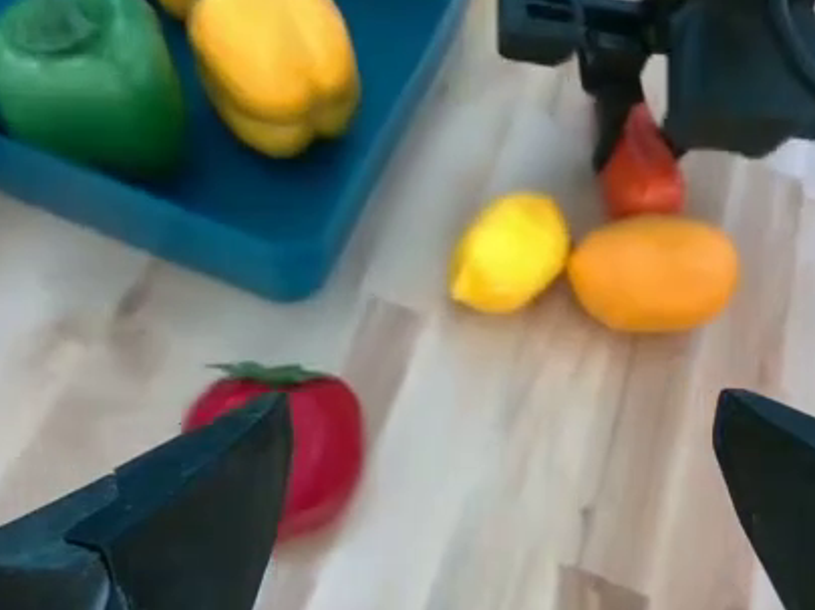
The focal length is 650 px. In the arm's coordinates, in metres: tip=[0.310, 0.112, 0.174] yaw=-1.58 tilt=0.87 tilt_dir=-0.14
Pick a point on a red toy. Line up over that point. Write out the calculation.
Red toy: pixel (320, 484)
Where the gripper would land: (405, 569)
Gap right in the picture ≈ -0.034 m
Gap up in the picture ≈ 0.020 m
Picture right, in the arm's axes = (cos(yaw), sin(yaw)) = (cos(-1.58), sin(-1.58)) = (-0.009, -1.000)
Picture up, in the arm's axes = (-sin(yaw), cos(yaw)) = (1.000, -0.009)
Move = gap right · picture right + gap up · picture up = -0.034 · (-0.009, -1.000) + 0.020 · (1.000, -0.009) = (0.020, 0.034) m
New position = tip + move = (0.310, 0.112) + (0.020, 0.034) = (0.330, 0.146) m
Distance to move = √(0.020² + 0.034²) = 0.039 m
Lined up before moving (within 0.02 m)? 0.039 ≥ 0.02, so no
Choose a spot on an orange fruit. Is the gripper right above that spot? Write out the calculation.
Orange fruit: pixel (655, 262)
Where the gripper would land: (405, 569)
Gap right in the picture ≈ 0.101 m
Gap up in the picture ≈ 0.121 m
Picture right, in the arm's axes = (cos(yaw), sin(yaw)) = (cos(-1.58), sin(-1.58)) = (-0.009, -1.000)
Picture up, in the arm's axes = (-sin(yaw), cos(yaw)) = (1.000, -0.009)
Move = gap right · picture right + gap up · picture up = 0.101 · (-0.009, -1.000) + 0.121 · (1.000, -0.009) = (0.120, -0.102) m
New position = tip + move = (0.310, 0.112) + (0.120, -0.102) = (0.430, 0.010) m
Distance to move = √(0.120² + (-0.102)²) = 0.157 m
Lined up (within 0.02 m)? 0.157 ≥ 0.02, so no
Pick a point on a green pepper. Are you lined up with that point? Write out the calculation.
Green pepper: pixel (79, 69)
Where the gripper would land: (405, 569)
Gap right in the picture ≈ -0.141 m
Gap up in the picture ≈ 0.168 m
Picture right, in the arm's axes = (cos(yaw), sin(yaw)) = (cos(-1.58), sin(-1.58)) = (-0.009, -1.000)
Picture up, in the arm's axes = (-sin(yaw), cos(yaw)) = (1.000, -0.009)
Move = gap right · picture right + gap up · picture up = -0.141 · (-0.009, -1.000) + 0.168 · (1.000, -0.009) = (0.169, 0.139) m
New position = tip + move = (0.310, 0.112) + (0.169, 0.139) = (0.479, 0.251) m
Distance to move = √(0.169² + 0.139²) = 0.219 m
Lined up (within 0.02 m)? 0.219 ≥ 0.02, so no
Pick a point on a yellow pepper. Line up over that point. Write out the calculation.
Yellow pepper: pixel (266, 23)
Where the gripper would land: (405, 569)
Gap right in the picture ≈ -0.076 m
Gap up in the picture ≈ 0.212 m
Picture right, in the arm's axes = (cos(yaw), sin(yaw)) = (cos(-1.58), sin(-1.58)) = (-0.009, -1.000)
Picture up, in the arm's axes = (-sin(yaw), cos(yaw)) = (1.000, -0.009)
Move = gap right · picture right + gap up · picture up = -0.076 · (-0.009, -1.000) + 0.212 · (1.000, -0.009) = (0.213, 0.074) m
New position = tip + move = (0.310, 0.112) + (0.213, 0.074) = (0.523, 0.186) m
Distance to move = √(0.213² + 0.074²) = 0.225 m
Lined up before moving (within 0.02 m)? 0.225 ≥ 0.02, so no
